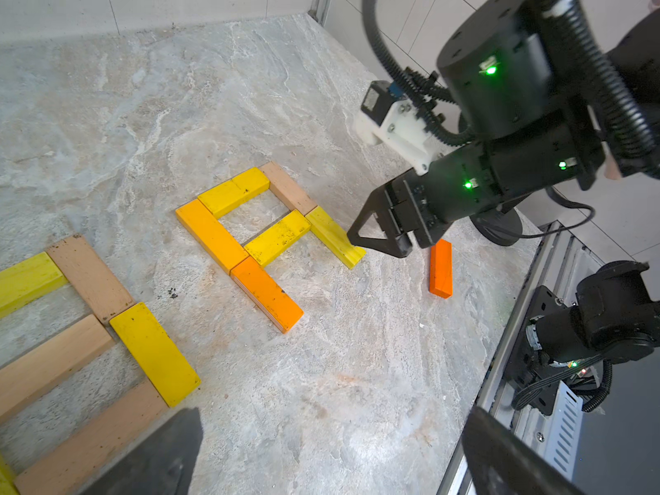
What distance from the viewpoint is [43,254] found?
249 millimetres

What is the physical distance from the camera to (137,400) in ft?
0.727

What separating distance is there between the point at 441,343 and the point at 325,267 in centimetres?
17.6

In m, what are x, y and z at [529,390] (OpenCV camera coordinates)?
(0.251, 0.169, 0.339)

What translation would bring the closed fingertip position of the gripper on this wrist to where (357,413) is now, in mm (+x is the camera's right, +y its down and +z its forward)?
(28, 107, 186)

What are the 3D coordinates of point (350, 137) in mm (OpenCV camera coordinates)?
(34, -181, 495)

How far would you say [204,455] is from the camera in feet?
0.735

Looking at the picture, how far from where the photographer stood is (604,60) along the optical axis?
14.1cm

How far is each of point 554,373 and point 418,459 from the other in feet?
0.783

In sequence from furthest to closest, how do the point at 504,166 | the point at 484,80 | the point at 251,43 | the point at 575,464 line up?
the point at 251,43, the point at 575,464, the point at 504,166, the point at 484,80

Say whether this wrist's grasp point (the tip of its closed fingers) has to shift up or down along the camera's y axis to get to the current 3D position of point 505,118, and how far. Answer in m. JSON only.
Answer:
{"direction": "up", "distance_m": 0.129}

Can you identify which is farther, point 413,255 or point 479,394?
point 413,255

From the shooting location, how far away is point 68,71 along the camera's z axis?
367 mm

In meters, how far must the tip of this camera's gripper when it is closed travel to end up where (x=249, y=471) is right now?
0.196

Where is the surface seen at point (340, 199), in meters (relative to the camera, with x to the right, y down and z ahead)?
(0.015, -0.065, 0.415)

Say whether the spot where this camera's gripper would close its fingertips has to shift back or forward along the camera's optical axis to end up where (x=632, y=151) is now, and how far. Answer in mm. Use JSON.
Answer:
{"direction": "forward", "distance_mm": 56}

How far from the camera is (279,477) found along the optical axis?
0.766ft

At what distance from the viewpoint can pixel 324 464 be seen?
0.815ft

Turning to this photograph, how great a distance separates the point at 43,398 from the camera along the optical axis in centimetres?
21.0

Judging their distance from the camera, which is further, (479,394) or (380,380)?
(479,394)

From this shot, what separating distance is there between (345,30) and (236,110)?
43.9 cm

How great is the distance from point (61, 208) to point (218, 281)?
0.169 meters

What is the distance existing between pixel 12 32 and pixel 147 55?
0.147 m

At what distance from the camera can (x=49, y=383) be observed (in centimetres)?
21.1

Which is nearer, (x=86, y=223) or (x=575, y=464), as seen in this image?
(x=86, y=223)

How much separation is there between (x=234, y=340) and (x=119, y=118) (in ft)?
1.004

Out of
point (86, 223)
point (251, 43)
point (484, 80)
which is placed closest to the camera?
point (484, 80)
